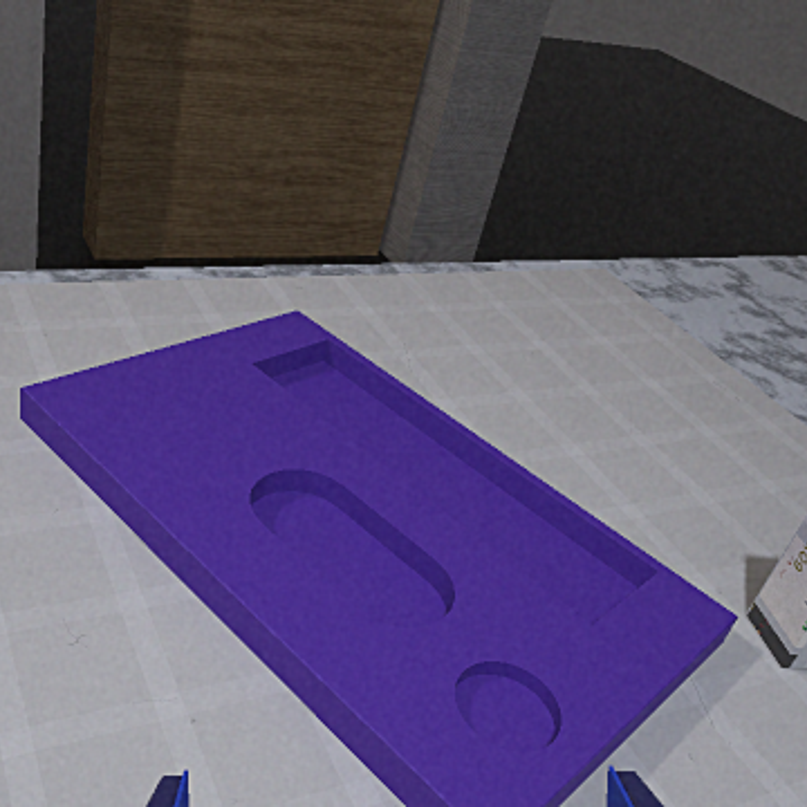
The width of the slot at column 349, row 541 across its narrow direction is 3.5 centimeters.
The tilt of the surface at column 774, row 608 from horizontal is 90°.
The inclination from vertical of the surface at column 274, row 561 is 90°.
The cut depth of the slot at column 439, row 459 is 1.0 centimeters.
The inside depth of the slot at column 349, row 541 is 0.9 centimeters.
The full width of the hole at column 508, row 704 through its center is 2.9 centimeters.
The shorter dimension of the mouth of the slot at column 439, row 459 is 4.1 centimeters.
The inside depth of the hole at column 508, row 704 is 0.5 centimeters.
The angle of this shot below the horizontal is 32°.
